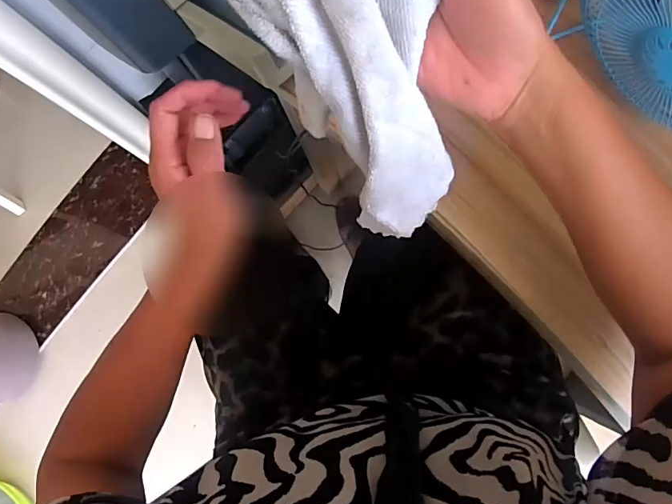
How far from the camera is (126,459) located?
361mm

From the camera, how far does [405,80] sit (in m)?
0.22

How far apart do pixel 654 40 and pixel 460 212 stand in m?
0.22

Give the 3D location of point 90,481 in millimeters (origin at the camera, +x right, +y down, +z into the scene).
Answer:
(-198, 195, 344)

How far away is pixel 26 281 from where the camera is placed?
1.23m

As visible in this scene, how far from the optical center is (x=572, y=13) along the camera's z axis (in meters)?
0.36

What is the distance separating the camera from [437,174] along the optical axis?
0.28 m

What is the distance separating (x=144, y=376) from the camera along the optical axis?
0.36 meters

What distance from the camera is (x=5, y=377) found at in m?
1.04

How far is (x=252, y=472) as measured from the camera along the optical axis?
28.7 cm

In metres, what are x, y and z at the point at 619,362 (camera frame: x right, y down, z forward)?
(0.247, 0.089, 0.365)

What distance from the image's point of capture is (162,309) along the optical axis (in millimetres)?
350

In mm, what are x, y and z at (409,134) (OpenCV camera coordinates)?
(38, -59, 244)

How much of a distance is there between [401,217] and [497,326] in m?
0.31

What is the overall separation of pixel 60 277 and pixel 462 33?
1324 mm
